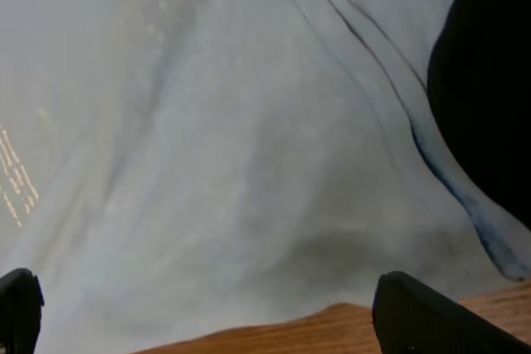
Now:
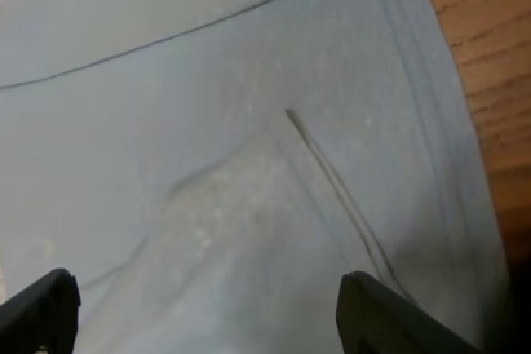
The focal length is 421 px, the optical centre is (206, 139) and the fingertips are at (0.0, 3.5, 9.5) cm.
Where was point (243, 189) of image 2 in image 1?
out of view
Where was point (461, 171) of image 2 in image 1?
out of view
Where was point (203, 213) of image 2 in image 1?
[150, 9]
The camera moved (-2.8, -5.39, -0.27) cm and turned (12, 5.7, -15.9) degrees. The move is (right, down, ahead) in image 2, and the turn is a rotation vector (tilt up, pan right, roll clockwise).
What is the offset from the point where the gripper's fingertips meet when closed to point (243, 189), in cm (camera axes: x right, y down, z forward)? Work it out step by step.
Match in image 1: out of view, so can't triangulate
Depth ~ 17.3 cm
Right of the camera = (x - centre x) * depth / focal length = (243 - 206) * 17.3 / 421 = 1.5 cm
Down from the camera = (y - centre y) * depth / focal length = (189 - 139) * 17.3 / 421 = 2.1 cm
From the fingertips = (right, down, depth) - fingertips = (1.5, 2.1, 17.3) - (0.0, 3.5, 9.5) = (1.5, -1.4, 7.8) cm
Between the fingers? no
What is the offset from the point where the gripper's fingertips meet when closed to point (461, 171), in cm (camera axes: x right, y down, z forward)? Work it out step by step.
Match in image 1: out of view, so can't triangulate
Depth ~ 13.5 cm
Right of the camera = (x - centre x) * depth / focal length = (461 - 206) * 13.5 / 421 = 8.2 cm
Down from the camera = (y - centre y) * depth / focal length = (171 - 139) * 13.5 / 421 = 1.0 cm
From the fingertips = (right, down, depth) - fingertips = (8.2, 1.0, 13.5) - (0.0, 3.5, 9.5) = (8.2, -2.5, 4.0) cm
Between the fingers? no
